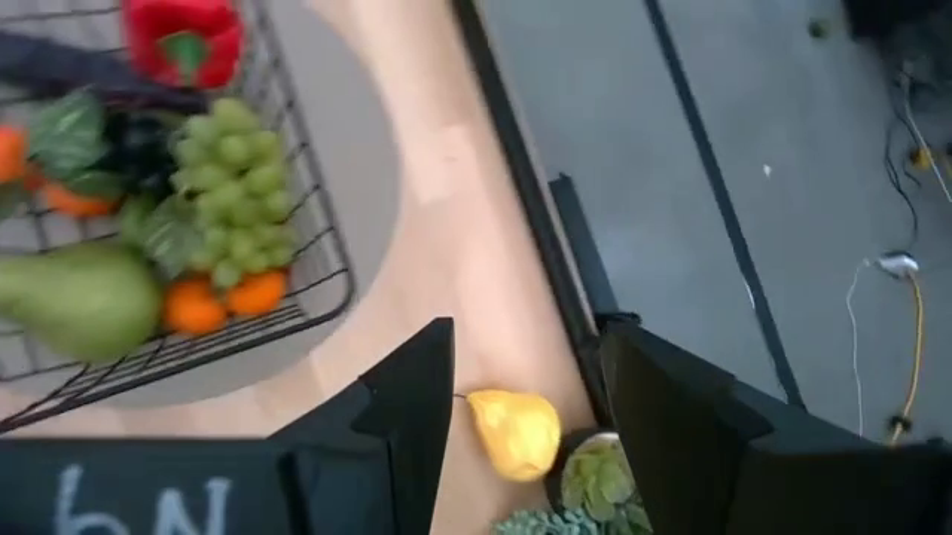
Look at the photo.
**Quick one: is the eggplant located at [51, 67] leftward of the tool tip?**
Yes.

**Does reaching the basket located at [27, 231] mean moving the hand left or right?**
Left.

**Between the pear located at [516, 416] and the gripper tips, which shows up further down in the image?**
The pear located at [516, 416].

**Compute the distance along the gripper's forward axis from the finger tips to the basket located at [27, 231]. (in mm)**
237 mm.

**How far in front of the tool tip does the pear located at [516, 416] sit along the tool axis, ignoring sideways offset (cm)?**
26.1 cm.

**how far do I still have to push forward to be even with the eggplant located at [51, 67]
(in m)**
0.248 m.

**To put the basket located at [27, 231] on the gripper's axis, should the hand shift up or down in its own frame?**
Down.

